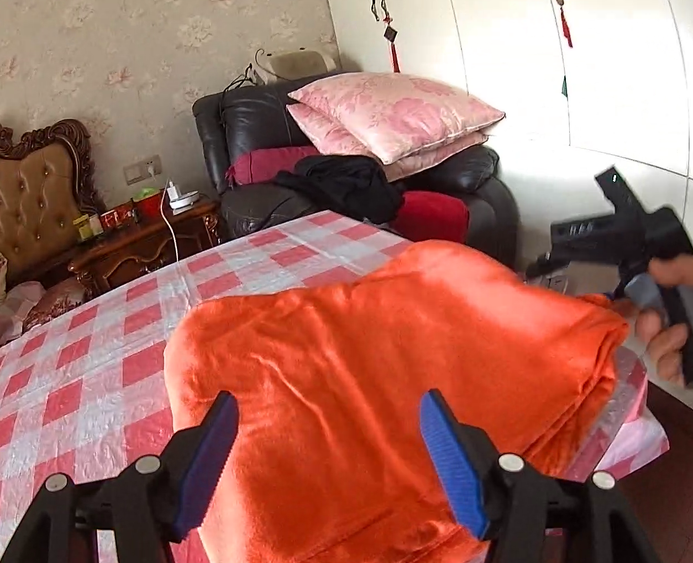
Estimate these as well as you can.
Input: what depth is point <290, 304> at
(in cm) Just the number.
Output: 27.8
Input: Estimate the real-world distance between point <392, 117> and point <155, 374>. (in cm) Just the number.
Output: 90.6
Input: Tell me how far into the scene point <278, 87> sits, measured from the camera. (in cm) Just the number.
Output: 118.5
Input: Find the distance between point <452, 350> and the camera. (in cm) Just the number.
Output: 22.8
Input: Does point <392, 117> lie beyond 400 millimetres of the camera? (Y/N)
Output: Y
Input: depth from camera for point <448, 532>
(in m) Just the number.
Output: 0.109
